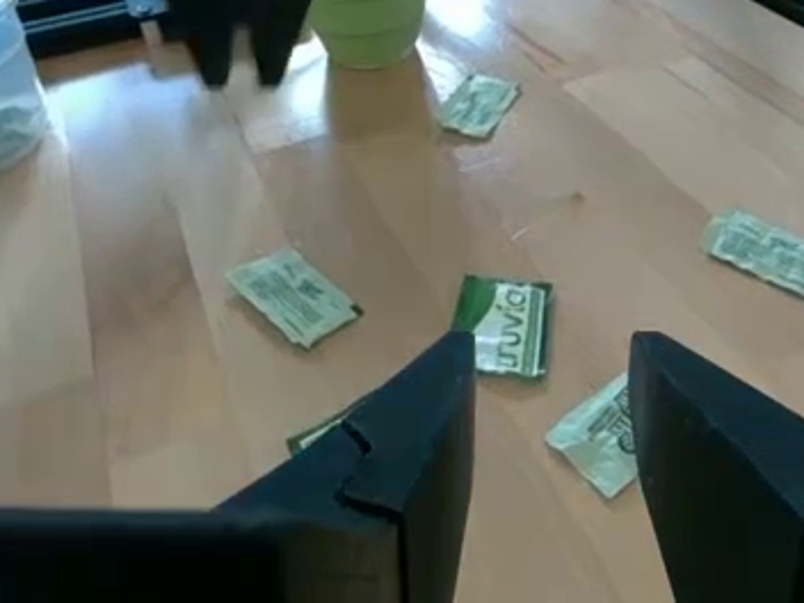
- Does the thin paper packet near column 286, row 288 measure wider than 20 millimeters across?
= yes
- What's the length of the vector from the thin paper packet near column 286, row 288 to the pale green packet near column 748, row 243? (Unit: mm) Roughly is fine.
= 214
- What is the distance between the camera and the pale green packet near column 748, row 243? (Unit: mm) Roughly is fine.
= 344
